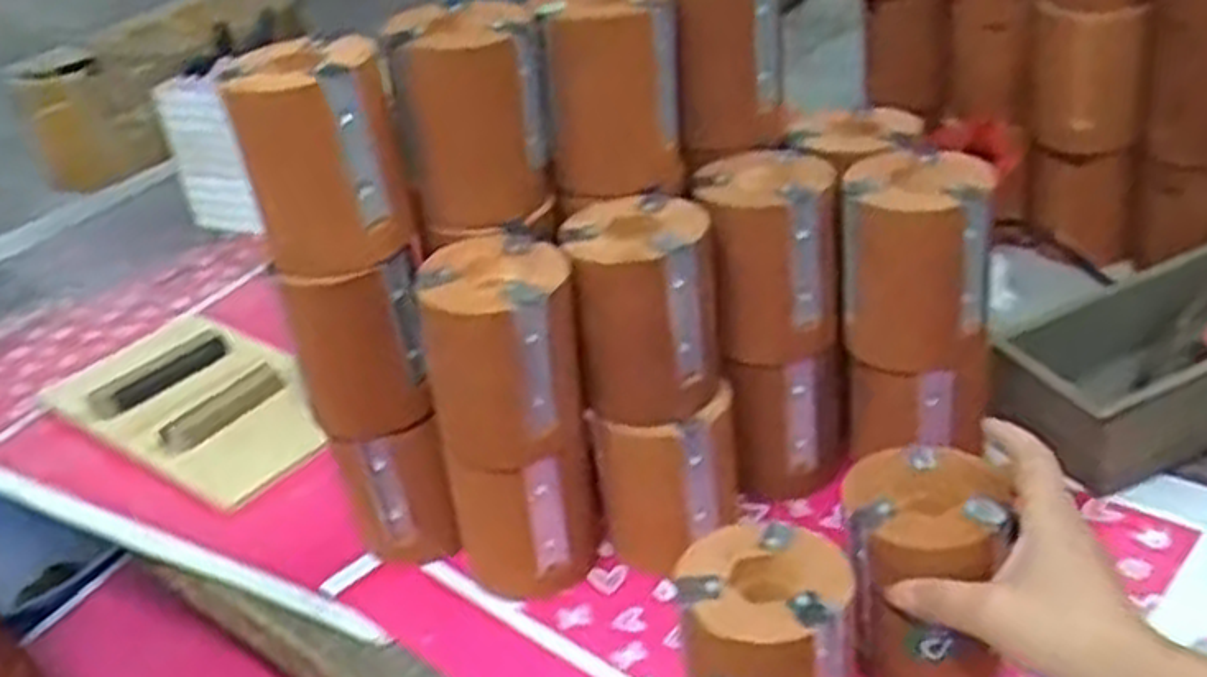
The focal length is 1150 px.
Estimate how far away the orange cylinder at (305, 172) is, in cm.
58.7
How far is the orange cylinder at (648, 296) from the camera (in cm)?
62.2
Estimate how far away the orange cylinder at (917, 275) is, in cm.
63.2
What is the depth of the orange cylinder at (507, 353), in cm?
60.2
